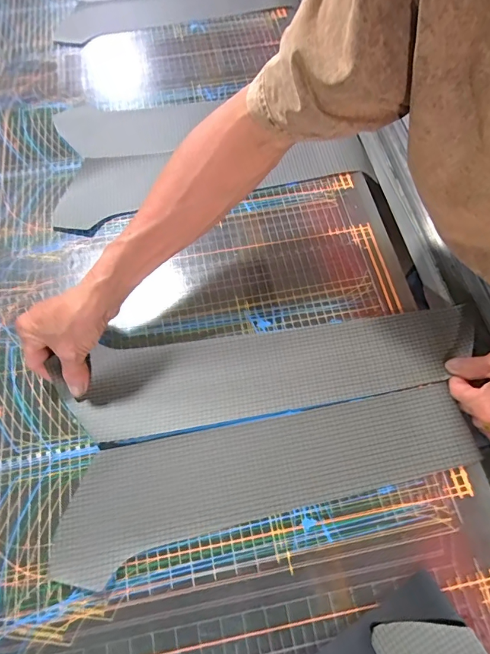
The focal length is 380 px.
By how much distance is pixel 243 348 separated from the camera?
0.425m

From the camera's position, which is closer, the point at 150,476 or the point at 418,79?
the point at 418,79

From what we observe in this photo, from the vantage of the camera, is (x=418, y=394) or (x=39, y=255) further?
(x=39, y=255)

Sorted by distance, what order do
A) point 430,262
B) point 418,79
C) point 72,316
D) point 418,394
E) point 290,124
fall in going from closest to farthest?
1. point 418,79
2. point 290,124
3. point 72,316
4. point 418,394
5. point 430,262

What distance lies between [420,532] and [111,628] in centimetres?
28.6

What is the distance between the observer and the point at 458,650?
0.317 m

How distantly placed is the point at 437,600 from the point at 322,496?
0.125m

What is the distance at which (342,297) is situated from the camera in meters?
0.451

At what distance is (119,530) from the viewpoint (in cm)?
35.6

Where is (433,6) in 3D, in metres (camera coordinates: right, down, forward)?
(0.103, -0.174, 0.209)

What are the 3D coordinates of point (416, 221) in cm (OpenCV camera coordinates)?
(21.9, -13.5, 48.9)

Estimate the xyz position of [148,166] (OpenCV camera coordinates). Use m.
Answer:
(-0.132, -0.218, 0.520)

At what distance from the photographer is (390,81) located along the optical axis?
0.853 ft

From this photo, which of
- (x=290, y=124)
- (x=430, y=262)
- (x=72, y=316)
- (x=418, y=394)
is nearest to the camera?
(x=290, y=124)

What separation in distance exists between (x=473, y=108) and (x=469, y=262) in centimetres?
17.0

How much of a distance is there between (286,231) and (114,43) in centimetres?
45.3

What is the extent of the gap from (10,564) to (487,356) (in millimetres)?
481

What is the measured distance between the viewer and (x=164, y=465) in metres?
0.381

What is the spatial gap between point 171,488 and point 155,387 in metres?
0.102

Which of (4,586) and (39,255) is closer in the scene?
(4,586)

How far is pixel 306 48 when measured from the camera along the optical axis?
26.8 centimetres

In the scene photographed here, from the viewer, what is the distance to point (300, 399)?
1.324 ft

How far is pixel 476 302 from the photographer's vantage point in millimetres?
458
